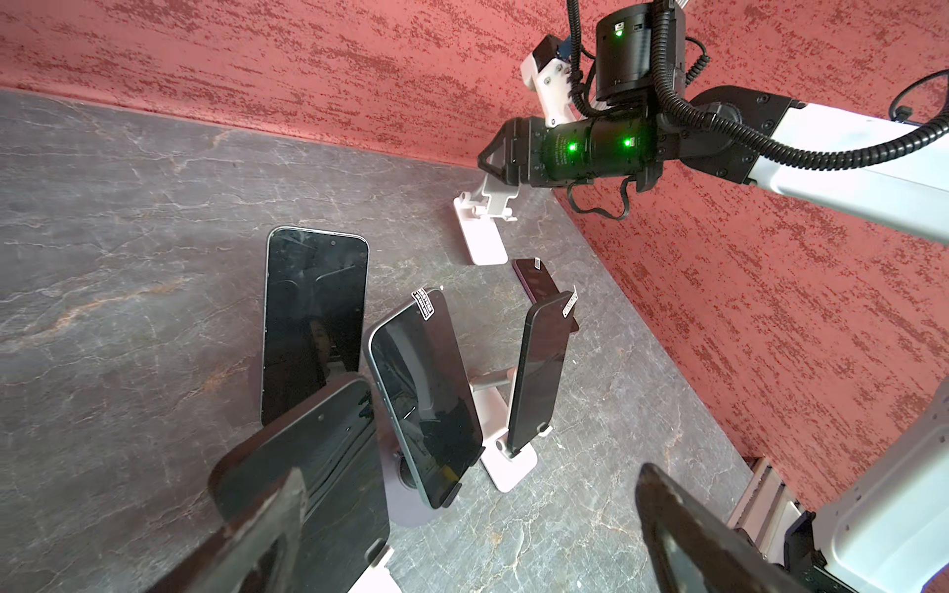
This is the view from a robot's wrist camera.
Report the distance the white phone stand at pixel [509, 470] lies ahead of the fingertips along the gripper's heading. Tell me briefly.
Answer: Approx. 7.1 in.
Please report the distance between the fingertips and the black phone at pixel [548, 324]. Tell me briefly.
Answer: Around 8.3 in, I'd say.
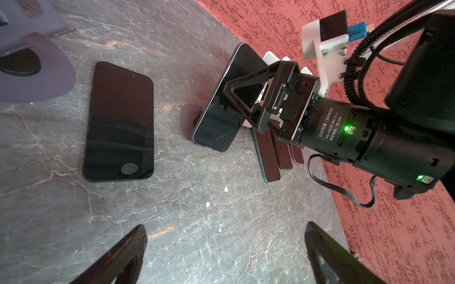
Report the distance the dark phone at pixel [263, 139] lies ahead of the fingertips along the gripper's heading. Tell me briefly.
Answer: Approx. 12.5 in.
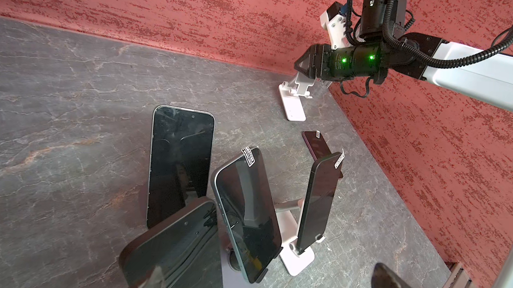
Report the distance the black phone at pixel [240, 184] lies ahead of the fingertips along the gripper's heading. Tell me briefly.
Answer: Approx. 5.0 in.
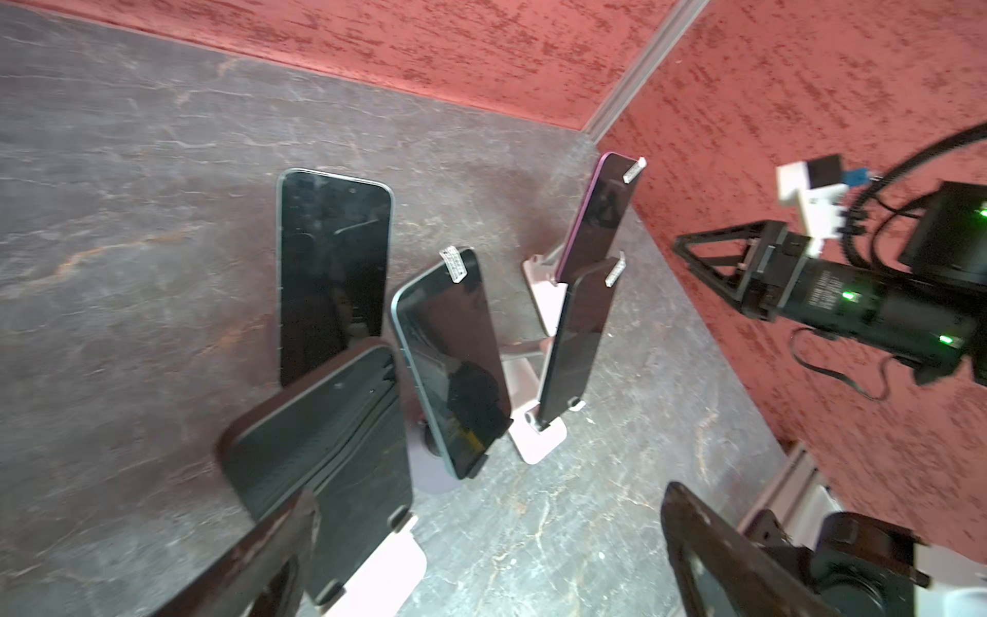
Report the distance the purple phone at pixel [608, 194] lies ahead of the fingertips along the gripper's heading. Tell me briefly.
Answer: Approx. 13.4 in.
